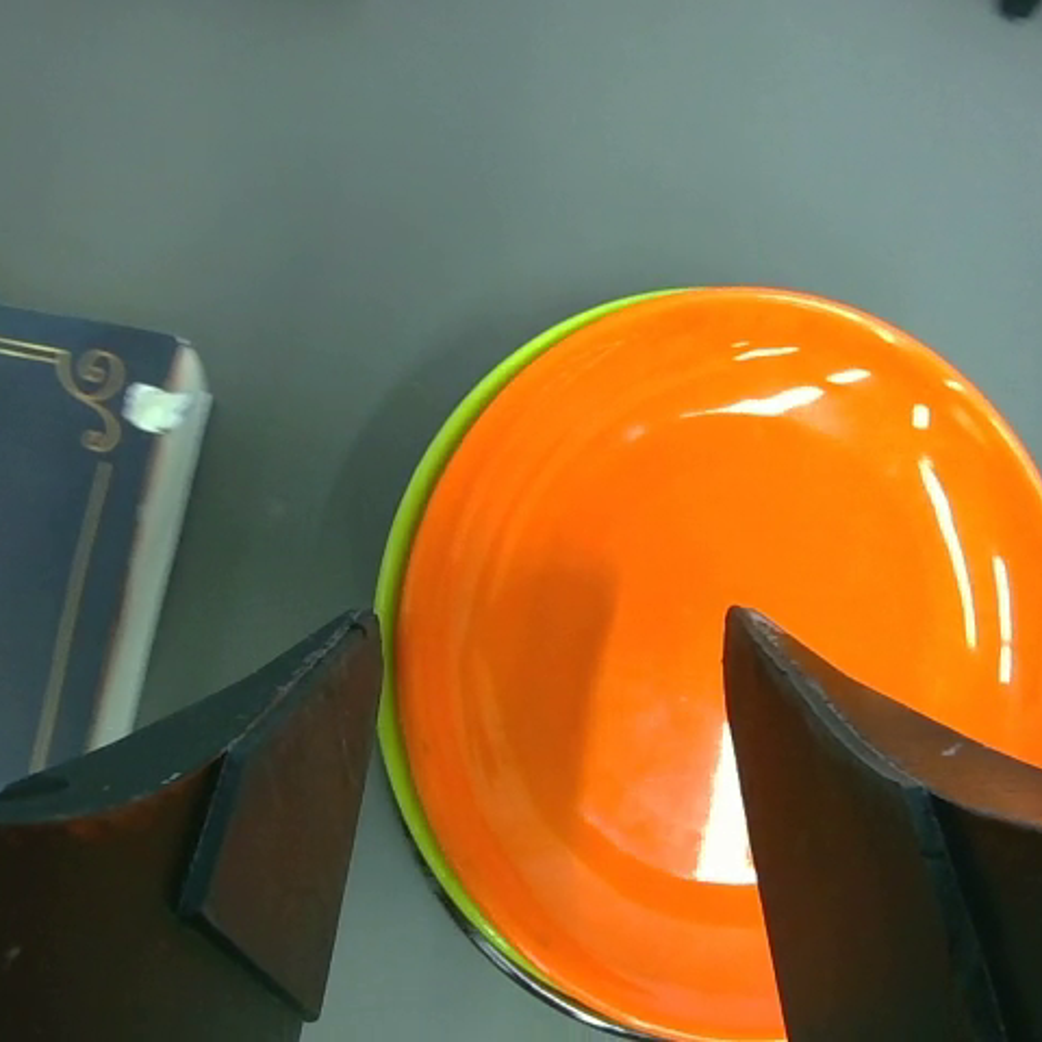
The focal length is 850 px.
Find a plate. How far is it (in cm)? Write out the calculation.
Position in the image: (702, 450)
Edges: (452, 879), (984, 402)
Size in pixels = sqrt((984 - 452)^2 + (879 - 402)^2) = 715 px
True size ≈ 14.6 cm
Distance from the camera = focal length * true size / size in pixels = 850 * 14.6 / 715 = 17.4 cm
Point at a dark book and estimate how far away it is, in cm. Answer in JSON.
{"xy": [18, 443], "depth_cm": 14.1}
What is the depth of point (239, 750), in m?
0.087
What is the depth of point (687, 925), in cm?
16.8
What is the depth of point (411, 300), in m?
0.191
